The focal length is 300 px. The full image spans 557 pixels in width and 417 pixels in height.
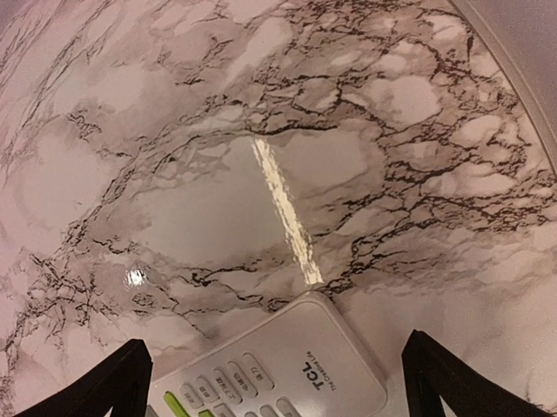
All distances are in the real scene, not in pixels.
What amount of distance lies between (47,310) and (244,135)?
180 mm

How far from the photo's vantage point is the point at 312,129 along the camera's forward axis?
117 mm

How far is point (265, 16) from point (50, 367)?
0.27m

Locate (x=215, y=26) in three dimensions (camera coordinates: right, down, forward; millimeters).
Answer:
(-29, -93, 134)

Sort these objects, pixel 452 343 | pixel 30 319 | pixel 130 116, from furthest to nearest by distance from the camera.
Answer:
pixel 30 319
pixel 130 116
pixel 452 343

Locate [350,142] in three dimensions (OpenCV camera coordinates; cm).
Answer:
(3.1, -2.5, 11.2)

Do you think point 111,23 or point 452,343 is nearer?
point 452,343

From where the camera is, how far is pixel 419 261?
102 millimetres

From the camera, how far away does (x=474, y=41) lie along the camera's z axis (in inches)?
3.89

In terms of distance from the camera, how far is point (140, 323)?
0.13 m

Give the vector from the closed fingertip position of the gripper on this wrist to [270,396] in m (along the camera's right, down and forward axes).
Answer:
(-0.003, 0.027, 0.012)

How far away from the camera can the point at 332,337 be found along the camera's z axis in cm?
10.9

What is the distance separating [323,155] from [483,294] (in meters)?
0.09

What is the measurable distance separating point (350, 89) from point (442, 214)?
0.06 meters

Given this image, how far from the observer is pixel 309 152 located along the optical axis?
0.12 metres

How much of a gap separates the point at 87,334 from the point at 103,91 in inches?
5.79

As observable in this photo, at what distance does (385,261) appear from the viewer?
10.6 centimetres

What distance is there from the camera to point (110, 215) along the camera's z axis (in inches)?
5.64

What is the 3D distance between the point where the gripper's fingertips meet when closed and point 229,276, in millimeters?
41

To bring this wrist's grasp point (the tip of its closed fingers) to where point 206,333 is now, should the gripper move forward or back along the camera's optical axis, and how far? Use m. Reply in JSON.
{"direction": "forward", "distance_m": 0.030}

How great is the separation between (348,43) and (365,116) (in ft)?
0.12

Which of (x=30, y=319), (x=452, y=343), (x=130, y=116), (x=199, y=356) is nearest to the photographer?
(x=452, y=343)

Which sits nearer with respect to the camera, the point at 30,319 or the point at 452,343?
the point at 452,343

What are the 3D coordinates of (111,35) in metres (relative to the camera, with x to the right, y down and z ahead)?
(-0.107, -0.114, 0.158)

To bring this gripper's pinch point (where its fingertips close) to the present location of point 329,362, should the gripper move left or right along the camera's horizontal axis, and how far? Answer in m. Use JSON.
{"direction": "right", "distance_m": 0.021}

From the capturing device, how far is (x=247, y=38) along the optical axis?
12.9 cm

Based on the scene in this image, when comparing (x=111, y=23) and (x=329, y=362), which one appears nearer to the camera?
(x=329, y=362)
